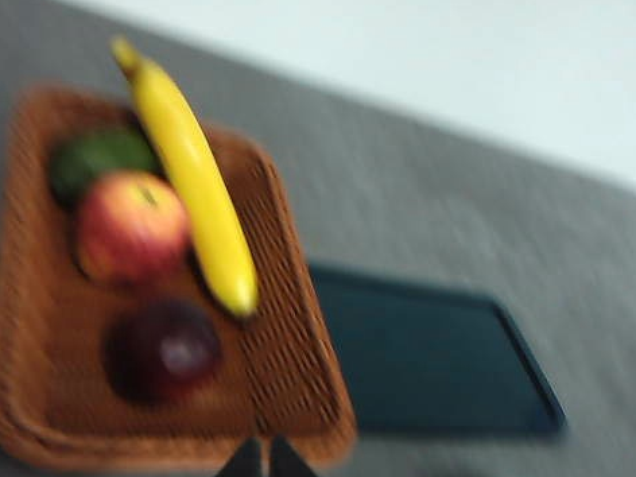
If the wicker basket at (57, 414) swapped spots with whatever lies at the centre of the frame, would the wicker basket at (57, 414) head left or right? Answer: right
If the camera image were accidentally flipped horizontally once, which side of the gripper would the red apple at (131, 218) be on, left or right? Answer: right
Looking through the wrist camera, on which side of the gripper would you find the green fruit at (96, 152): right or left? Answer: left
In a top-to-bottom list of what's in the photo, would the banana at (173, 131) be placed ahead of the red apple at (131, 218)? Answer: yes
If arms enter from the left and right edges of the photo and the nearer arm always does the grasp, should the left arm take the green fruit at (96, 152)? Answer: yes
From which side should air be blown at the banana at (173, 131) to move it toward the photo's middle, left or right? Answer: left
